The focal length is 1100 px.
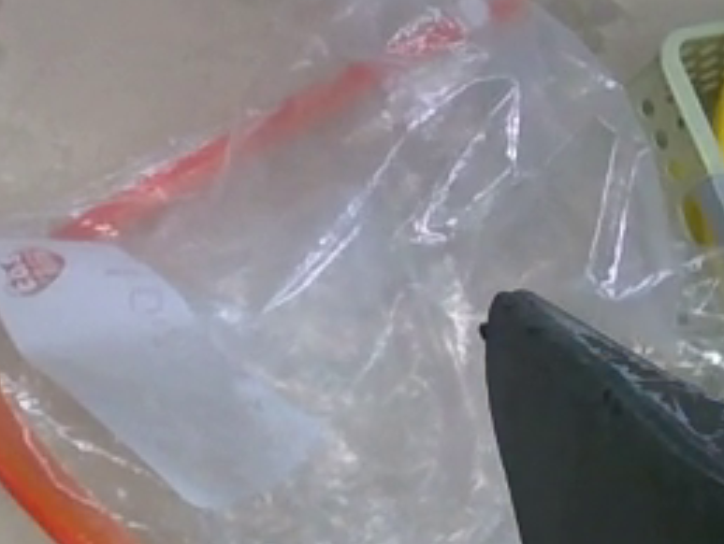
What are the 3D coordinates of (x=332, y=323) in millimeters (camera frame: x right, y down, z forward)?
(-13, 20, 453)

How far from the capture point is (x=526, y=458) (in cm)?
14.1

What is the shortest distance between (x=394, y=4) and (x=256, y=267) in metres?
0.156

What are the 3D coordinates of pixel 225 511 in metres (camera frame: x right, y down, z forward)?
(-0.051, 0.087, 0.411)

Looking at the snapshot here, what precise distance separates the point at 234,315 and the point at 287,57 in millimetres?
124

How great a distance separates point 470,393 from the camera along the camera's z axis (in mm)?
472

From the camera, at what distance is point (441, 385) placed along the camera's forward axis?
1.532 ft

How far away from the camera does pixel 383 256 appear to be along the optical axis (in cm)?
47.3

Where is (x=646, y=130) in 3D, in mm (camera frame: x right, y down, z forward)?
(122, -63, 489)

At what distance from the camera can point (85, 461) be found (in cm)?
39.3

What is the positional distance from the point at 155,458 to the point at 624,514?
0.903ft

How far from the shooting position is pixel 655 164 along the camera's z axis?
487mm

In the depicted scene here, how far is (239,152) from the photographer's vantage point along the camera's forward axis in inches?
18.03

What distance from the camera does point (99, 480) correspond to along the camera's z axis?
1.290ft

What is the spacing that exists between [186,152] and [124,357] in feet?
0.428

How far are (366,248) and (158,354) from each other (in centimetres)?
14.9

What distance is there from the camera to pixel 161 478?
15.85 inches

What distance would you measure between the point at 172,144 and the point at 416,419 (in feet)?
0.491

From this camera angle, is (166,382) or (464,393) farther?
(464,393)
